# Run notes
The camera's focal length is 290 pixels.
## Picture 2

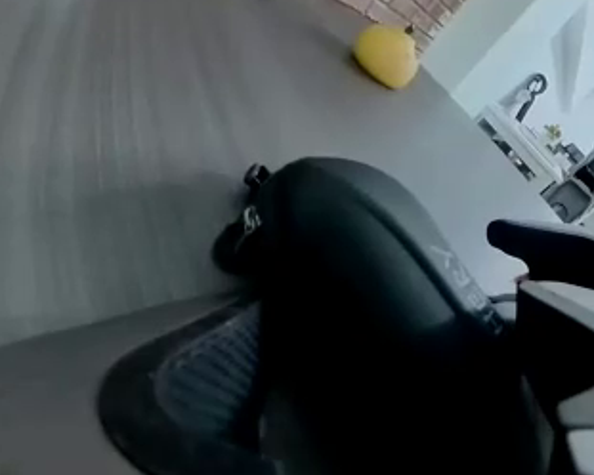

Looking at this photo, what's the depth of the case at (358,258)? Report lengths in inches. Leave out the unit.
4.1
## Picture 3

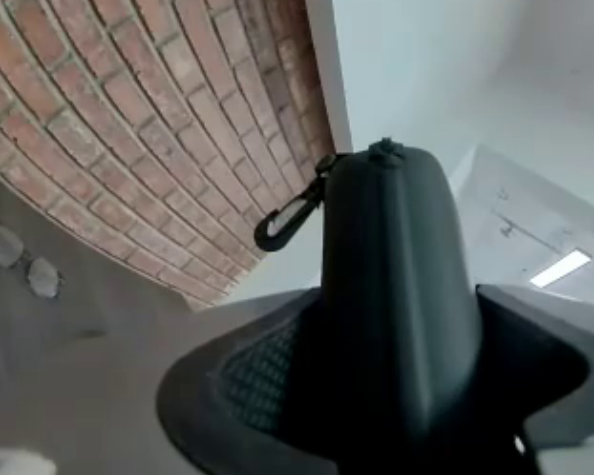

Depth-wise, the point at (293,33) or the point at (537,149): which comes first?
point at (293,33)
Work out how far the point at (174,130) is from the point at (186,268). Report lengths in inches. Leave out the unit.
17.6
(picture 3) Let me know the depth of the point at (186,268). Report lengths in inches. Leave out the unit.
36.2
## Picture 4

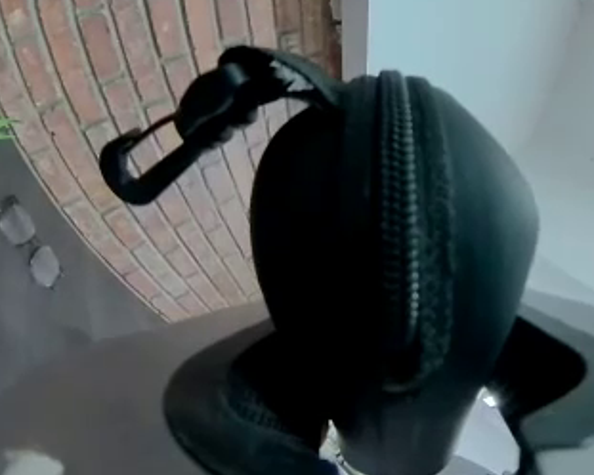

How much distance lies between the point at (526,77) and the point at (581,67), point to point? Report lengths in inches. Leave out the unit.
27.9
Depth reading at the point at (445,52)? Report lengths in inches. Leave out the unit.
22.6
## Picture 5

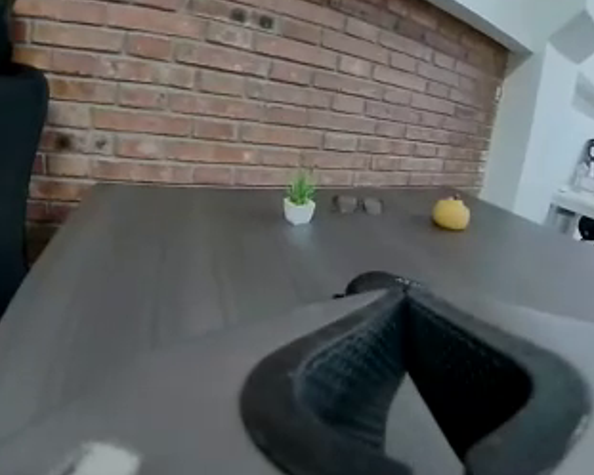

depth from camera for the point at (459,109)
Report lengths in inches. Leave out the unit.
36.4
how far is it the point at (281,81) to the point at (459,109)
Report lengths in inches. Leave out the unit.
28.4
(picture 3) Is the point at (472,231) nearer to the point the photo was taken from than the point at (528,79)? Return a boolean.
False
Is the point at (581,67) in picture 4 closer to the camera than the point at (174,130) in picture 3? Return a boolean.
False
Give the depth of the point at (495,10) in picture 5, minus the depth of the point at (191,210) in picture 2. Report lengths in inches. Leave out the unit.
19.1
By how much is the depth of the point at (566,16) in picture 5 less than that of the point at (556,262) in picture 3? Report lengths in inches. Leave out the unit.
82.4
